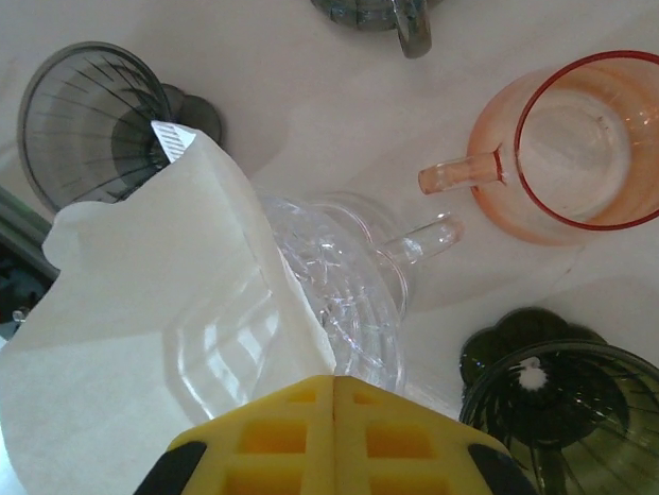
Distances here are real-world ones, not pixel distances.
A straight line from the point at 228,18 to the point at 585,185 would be 26.4 centimetres long.
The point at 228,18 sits 29.4 centimetres from the camera.
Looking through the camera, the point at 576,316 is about 26.4 centimetres away.
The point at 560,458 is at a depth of 23.8 centimetres.
